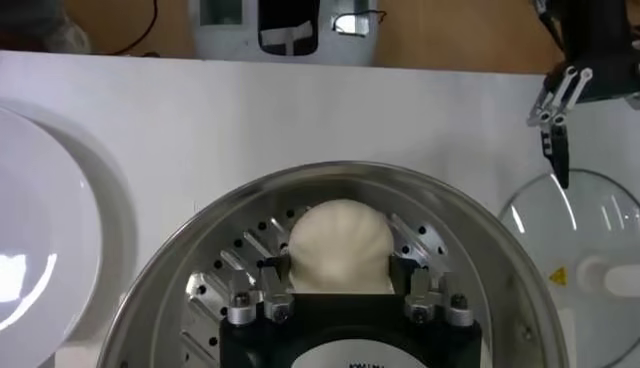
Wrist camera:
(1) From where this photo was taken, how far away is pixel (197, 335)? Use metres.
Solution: Pixel (197, 335) lies at roughly 0.258 metres from the camera.
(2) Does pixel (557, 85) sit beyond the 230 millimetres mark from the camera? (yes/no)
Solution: yes
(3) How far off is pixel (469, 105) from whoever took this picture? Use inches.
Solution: The estimated depth of pixel (469, 105) from the camera is 18.5 inches.
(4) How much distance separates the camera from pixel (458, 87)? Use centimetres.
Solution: The estimated depth of pixel (458, 87) from the camera is 46.8 centimetres.
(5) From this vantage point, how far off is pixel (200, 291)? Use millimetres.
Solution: The estimated depth of pixel (200, 291) from the camera is 259 millimetres.
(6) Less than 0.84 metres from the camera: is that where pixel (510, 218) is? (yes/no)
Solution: yes
